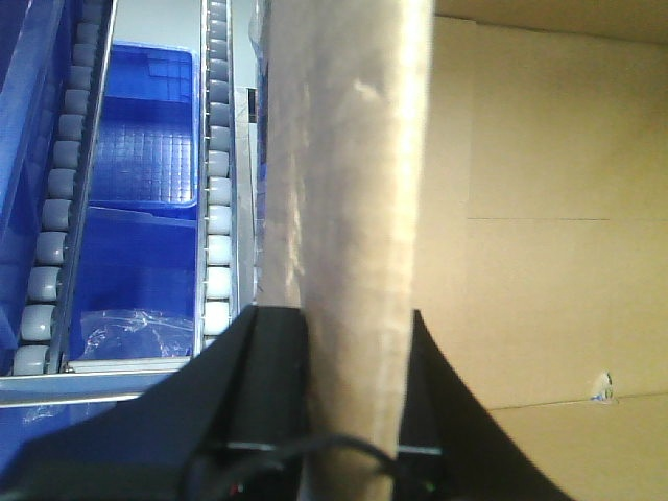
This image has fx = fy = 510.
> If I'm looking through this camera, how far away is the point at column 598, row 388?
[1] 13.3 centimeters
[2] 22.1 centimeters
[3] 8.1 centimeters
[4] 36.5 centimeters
[4] 36.5 centimeters
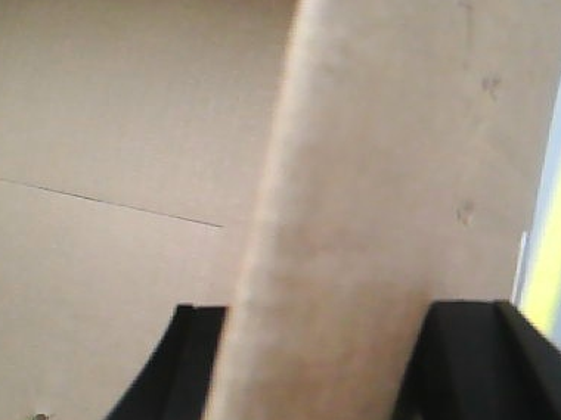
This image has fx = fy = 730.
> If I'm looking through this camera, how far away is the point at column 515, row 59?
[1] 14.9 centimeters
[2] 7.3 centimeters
[1] 14.9 centimeters
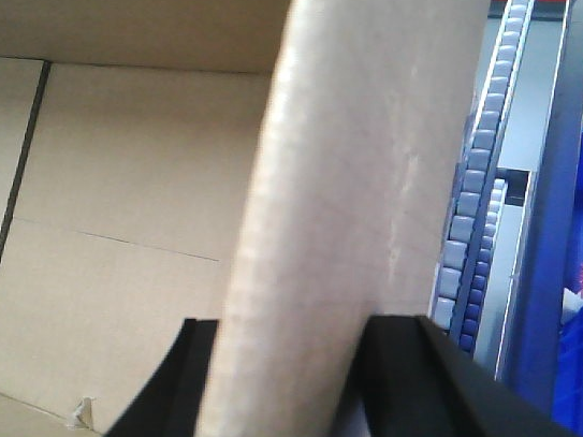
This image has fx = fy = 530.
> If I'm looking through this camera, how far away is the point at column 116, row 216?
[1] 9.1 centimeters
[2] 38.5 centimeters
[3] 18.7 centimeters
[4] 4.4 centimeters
[2] 38.5 centimeters
